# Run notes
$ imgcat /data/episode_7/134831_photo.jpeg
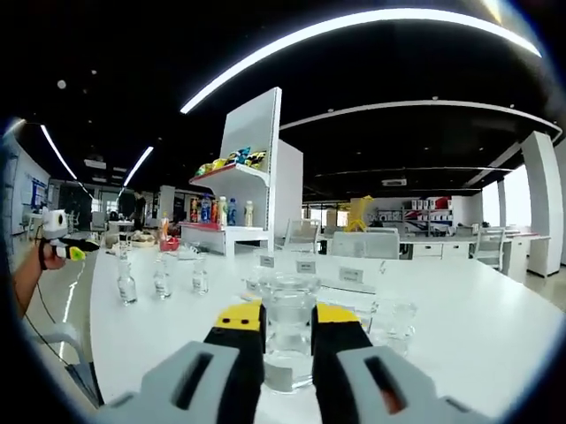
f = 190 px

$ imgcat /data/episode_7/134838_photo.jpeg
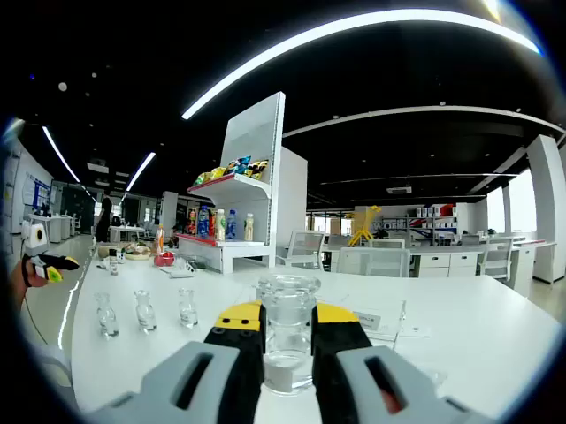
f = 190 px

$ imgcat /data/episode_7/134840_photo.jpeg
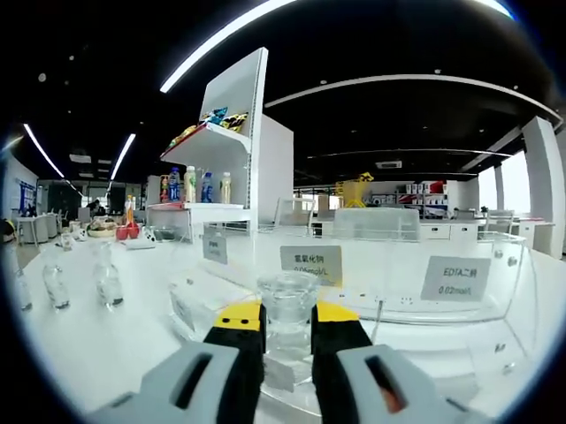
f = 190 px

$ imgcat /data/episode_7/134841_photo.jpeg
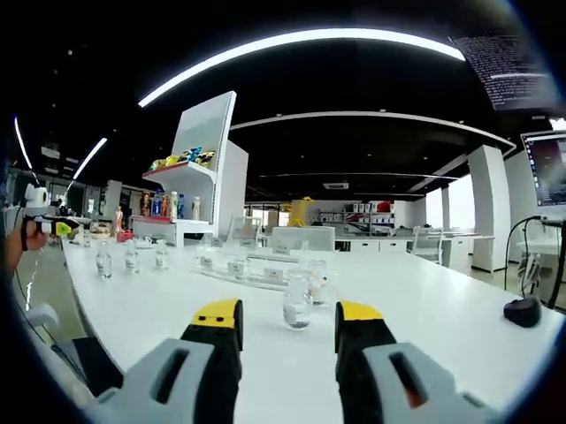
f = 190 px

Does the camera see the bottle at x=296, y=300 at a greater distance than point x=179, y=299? No.
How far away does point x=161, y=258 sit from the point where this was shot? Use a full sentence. The photo places point x=161, y=258 at a depth of 46.0 cm.
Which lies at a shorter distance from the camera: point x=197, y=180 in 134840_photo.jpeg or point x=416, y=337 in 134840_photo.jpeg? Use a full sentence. Between point x=197, y=180 in 134840_photo.jpeg and point x=416, y=337 in 134840_photo.jpeg, the lens is nearest to point x=416, y=337 in 134840_photo.jpeg.
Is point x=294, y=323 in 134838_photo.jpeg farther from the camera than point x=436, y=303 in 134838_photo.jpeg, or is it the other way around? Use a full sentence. Depth comparison of point x=294, y=323 in 134838_photo.jpeg and point x=436, y=303 in 134838_photo.jpeg: the farther is point x=436, y=303 in 134838_photo.jpeg.
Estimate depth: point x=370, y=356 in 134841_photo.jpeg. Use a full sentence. From the lens, point x=370, y=356 in 134841_photo.jpeg is about 4.9 cm away.
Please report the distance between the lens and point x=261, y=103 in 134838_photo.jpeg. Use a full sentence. The depth of point x=261, y=103 in 134838_photo.jpeg is 139.9 cm.
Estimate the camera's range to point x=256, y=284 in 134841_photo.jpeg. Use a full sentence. Point x=256, y=284 in 134841_photo.jpeg is at a depth of 44.4 cm.
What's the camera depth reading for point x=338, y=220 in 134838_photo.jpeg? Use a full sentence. Point x=338, y=220 in 134838_photo.jpeg appears at a camera distance of 557.6 cm.
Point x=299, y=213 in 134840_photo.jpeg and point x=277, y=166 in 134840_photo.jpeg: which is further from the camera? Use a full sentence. Comparing how far point x=299, y=213 in 134840_photo.jpeg and point x=277, y=166 in 134840_photo.jpeg are from the camera, the farther is point x=277, y=166 in 134840_photo.jpeg.
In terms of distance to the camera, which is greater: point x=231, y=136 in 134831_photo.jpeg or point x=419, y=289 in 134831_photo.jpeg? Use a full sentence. Of point x=231, y=136 in 134831_photo.jpeg and point x=419, y=289 in 134831_photo.jpeg, the more remote from the camera is point x=231, y=136 in 134831_photo.jpeg.
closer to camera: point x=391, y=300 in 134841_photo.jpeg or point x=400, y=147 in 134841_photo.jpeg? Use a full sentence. Of point x=391, y=300 in 134841_photo.jpeg and point x=400, y=147 in 134841_photo.jpeg, the camera is closer to point x=391, y=300 in 134841_photo.jpeg.
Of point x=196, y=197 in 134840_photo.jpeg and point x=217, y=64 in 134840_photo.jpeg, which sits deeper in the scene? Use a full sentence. When point x=196, y=197 in 134840_photo.jpeg and point x=217, y=64 in 134840_photo.jpeg are compared by camera distance, the farther is point x=217, y=64 in 134840_photo.jpeg.
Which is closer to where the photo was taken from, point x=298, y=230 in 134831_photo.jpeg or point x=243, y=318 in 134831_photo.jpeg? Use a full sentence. Checking point x=298, y=230 in 134831_photo.jpeg against point x=243, y=318 in 134831_photo.jpeg, the one with less depth is point x=243, y=318 in 134831_photo.jpeg.
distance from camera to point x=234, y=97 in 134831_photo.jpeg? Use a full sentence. Relative to the camera, point x=234, y=97 in 134831_photo.jpeg sits at a depth of 246.3 cm.
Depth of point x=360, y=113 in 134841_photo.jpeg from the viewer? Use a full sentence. Relative to the camera, point x=360, y=113 in 134841_photo.jpeg sits at a depth of 253.7 cm.
